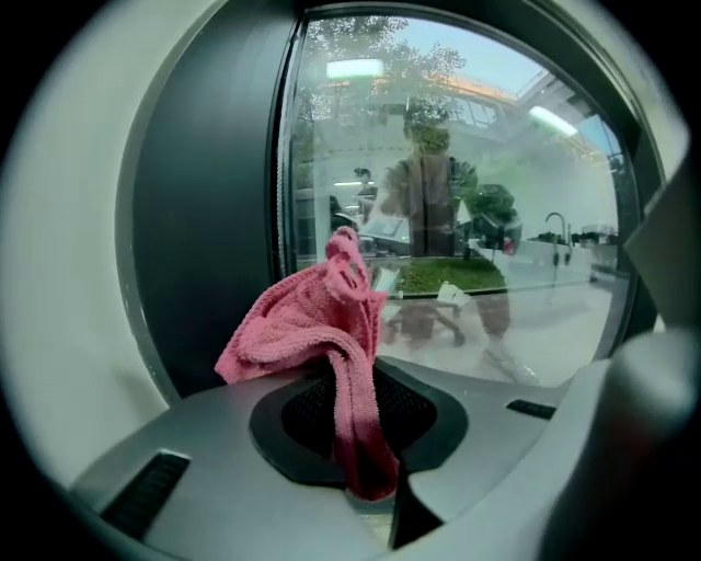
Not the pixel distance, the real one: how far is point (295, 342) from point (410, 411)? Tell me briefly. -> I get 63 millimetres.
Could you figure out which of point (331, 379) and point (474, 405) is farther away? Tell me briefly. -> Point (331, 379).
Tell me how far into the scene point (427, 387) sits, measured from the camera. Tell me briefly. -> Roughly 59 millimetres from the viewpoint.
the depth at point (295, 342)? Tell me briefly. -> It's roughly 76 millimetres from the lens.
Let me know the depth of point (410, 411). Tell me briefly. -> About 61 millimetres from the camera.
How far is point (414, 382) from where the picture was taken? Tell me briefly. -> Close to 64 millimetres.
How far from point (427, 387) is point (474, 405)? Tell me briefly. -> Just about 21 millimetres.
